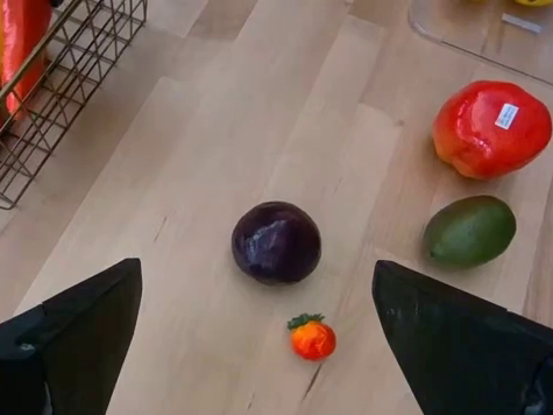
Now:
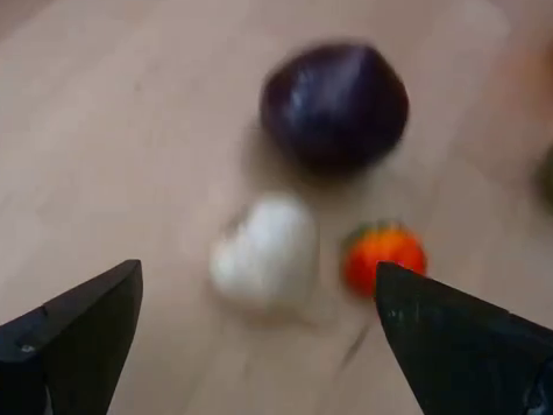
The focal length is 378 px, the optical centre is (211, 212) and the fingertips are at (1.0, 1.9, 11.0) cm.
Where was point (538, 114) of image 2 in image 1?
[424, 194]
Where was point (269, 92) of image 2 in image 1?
[236, 236]
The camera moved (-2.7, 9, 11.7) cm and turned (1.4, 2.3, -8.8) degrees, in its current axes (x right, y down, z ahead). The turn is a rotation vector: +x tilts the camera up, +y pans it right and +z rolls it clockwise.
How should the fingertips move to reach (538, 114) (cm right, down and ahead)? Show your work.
In image 1: (424, 194)
Lens distortion: small
With the camera's turn undone = (424, 194) rotated by (-1.4, -2.3, 8.8) degrees = (404, 234)
Disparity in x = 404 − 538 = -134 px
Pixels from centre = 404 − 211 = 193 px
Depth = (focal length × move right − pixels from centre × move ahead) / disparity = (378 × (-2.7) − 193 × 11.7) / (-134) = (-1020.6 − 2258.1) / (-134) = -3278.7 / (-134) = 24.5 cm
Right of the camera ≈ 21.5 cm
Down from the camera ≈ -6.4 cm
From the fingertips = (right, down, depth) − fingertips = (21.5, -6.4, 24.5) − (1.0, 1.9, 11.0) = (20.5, -8.3, 13.5) cm
If I closed now, would that point be between the fingertips? no
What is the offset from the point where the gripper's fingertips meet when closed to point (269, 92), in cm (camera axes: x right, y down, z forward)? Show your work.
In image 1: (236, 236)
Lens distortion: small
With the camera's turn undone = (236, 236) rotated by (-1.4, -2.3, 8.8) degrees = (216, 248)
Disparity in y = 248 − 92 = 156 px
Pixels from centre = 248 − 212 = 36 px
Depth = (focal length × move down − pixels from centre × move ahead) / disparity = (378 × 9 − 36 × 11.7) / 156 = (3402 − 421.2) / 156 = 2980.8 / 156 = 19.1 cm
Right of the camera = (x − centre x) × depth / focal length = (269 − 211) × 19.1 / 378 = 2.9 cm
Down from the camera = (y − centre y) × depth / focal length = (92 − 212) × 19.1 / 378 = -6.1 cm
From the fingertips = (right, down, depth) − fingertips = (2.9, -6.1, 19.1) − (1.0, 1.9, 11.0) = (1.9, -8.0, 8.1) cm
If I closed now, would that point be between the fingertips? no
